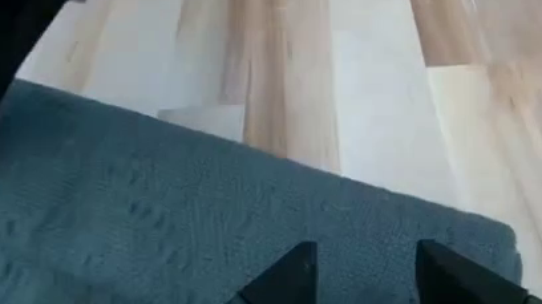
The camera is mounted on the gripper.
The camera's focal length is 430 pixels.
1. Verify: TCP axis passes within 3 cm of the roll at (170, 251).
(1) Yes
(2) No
(2) No
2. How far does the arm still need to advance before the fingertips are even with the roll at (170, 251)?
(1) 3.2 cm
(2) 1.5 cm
(1) 3.2 cm
